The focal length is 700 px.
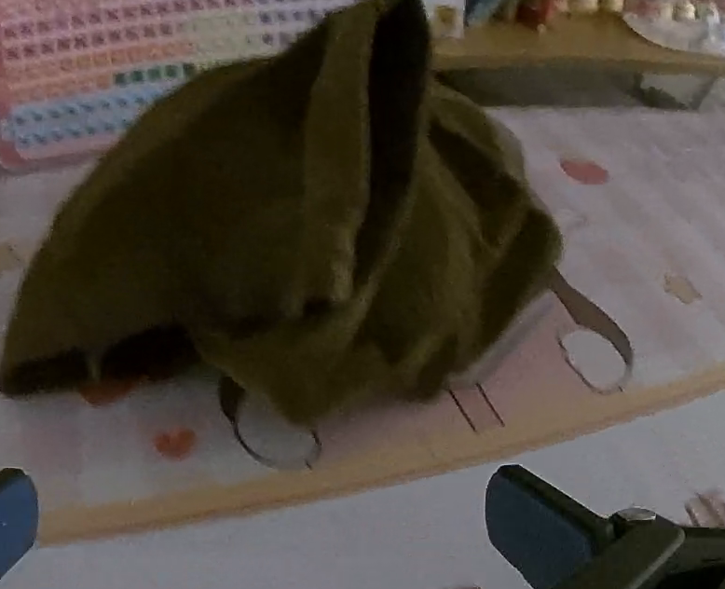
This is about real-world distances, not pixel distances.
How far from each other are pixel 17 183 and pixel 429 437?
0.322m

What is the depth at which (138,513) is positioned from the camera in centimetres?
24.2

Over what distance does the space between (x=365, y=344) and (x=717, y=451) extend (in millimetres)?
175

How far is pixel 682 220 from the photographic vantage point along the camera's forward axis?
444mm

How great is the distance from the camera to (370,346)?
0.260m

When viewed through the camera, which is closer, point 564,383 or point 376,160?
point 376,160

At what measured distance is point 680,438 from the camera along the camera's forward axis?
0.961 feet

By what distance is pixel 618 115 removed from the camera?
578 mm

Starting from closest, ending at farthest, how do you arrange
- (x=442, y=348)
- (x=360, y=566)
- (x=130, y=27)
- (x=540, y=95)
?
(x=360, y=566), (x=442, y=348), (x=130, y=27), (x=540, y=95)

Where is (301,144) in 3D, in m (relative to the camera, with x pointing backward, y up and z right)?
(-0.241, 0.053, -0.021)

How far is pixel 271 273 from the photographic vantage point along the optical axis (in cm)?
23.7

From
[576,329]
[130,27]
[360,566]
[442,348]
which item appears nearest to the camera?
[360,566]

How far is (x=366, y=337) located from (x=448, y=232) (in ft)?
0.210

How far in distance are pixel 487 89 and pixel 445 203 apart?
34.5cm

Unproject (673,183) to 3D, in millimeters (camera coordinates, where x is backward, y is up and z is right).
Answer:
(-488, 83, 238)

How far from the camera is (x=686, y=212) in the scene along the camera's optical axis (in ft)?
1.486

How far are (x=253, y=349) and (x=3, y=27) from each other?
0.329 m

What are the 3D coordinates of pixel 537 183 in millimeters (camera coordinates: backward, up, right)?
(-463, 75, 120)

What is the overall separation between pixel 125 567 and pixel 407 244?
163 mm

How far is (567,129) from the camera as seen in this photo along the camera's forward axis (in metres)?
0.538

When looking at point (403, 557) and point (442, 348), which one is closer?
point (403, 557)

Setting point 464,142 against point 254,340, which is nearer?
point 254,340

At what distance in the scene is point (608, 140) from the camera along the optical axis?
53.0 cm
